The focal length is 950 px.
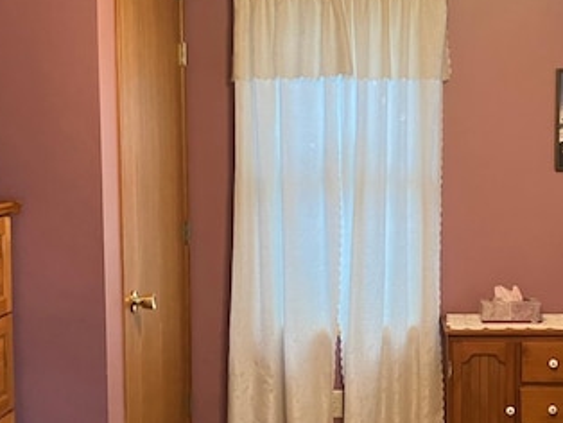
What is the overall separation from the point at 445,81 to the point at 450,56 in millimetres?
111

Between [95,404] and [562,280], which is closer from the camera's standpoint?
[95,404]

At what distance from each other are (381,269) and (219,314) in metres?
0.75

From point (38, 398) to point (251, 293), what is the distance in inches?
50.3

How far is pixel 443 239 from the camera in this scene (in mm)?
4128

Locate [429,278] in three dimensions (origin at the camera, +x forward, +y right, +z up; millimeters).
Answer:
(4063, 636, -289)

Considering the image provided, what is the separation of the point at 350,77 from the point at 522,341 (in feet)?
4.29

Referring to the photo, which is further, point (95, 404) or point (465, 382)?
point (465, 382)

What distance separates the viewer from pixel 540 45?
159 inches

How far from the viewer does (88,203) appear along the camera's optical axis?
2966 mm

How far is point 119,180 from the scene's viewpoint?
313 cm

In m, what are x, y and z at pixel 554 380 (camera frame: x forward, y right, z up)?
(3.79, 1.11, -0.69)

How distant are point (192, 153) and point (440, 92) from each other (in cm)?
110

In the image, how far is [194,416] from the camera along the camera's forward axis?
14.0 feet

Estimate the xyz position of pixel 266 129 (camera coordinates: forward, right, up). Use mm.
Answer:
(4080, -63, 347)

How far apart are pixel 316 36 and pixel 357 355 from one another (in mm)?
1372

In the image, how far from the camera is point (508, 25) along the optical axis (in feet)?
13.3

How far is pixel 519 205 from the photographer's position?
409cm

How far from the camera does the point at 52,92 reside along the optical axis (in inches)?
116

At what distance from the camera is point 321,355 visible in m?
4.12
